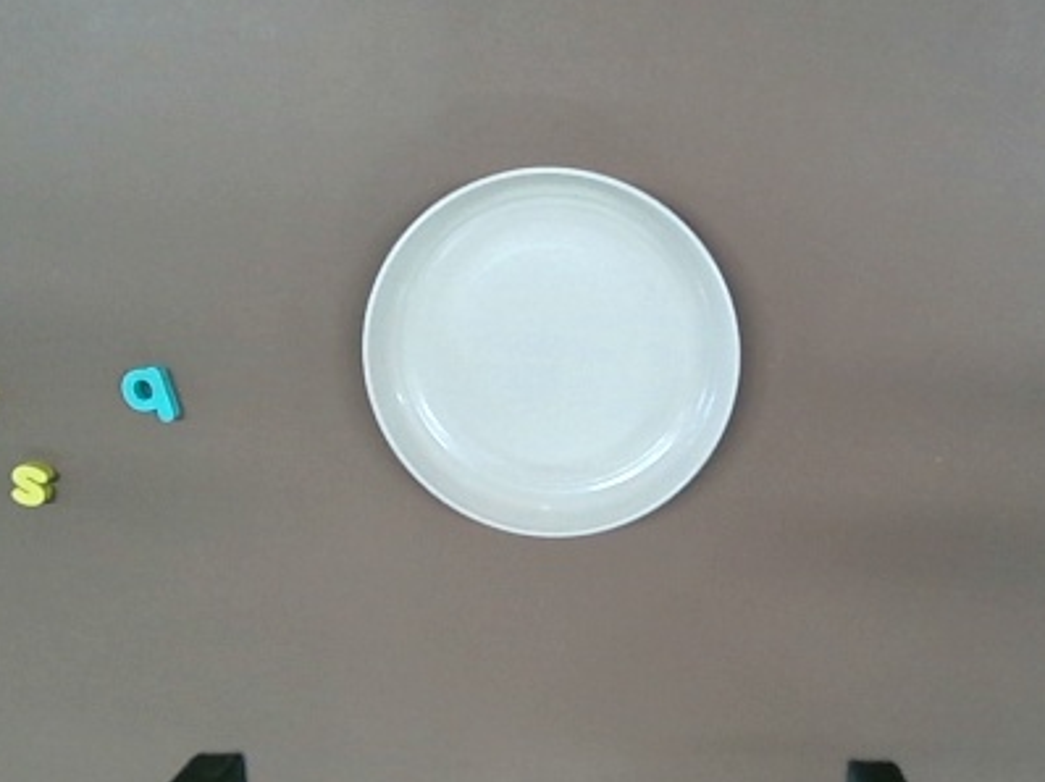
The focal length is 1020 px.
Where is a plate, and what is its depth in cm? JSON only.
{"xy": [550, 350], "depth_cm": 55.4}
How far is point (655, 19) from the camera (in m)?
0.512
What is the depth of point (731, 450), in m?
0.571
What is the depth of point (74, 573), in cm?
60.2
